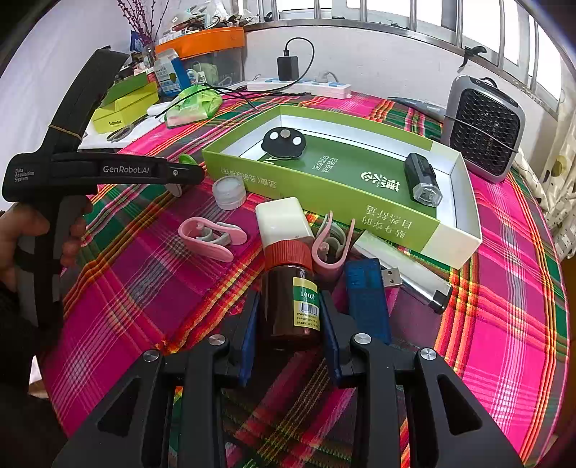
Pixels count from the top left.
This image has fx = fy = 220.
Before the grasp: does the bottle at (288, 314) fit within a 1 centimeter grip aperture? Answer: no
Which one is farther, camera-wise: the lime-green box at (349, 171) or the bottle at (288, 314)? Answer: lime-green box
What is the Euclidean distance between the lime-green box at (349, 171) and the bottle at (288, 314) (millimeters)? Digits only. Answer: 162
